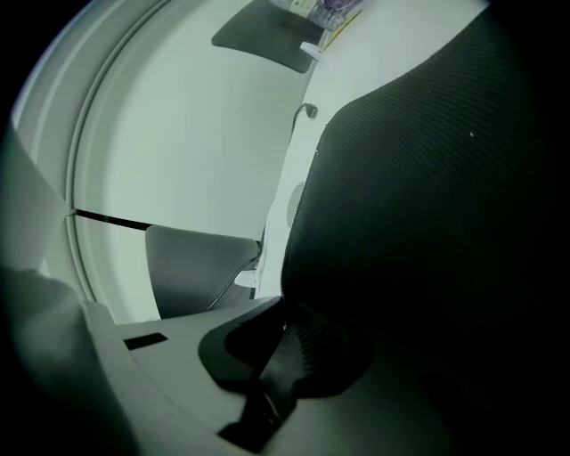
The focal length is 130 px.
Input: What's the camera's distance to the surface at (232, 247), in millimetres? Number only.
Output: 260
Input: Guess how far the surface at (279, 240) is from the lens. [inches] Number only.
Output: 9.3
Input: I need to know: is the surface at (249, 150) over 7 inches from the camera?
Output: Yes
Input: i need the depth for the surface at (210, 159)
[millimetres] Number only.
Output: 344
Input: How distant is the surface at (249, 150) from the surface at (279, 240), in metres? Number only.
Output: 0.313
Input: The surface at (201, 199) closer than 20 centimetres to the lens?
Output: No
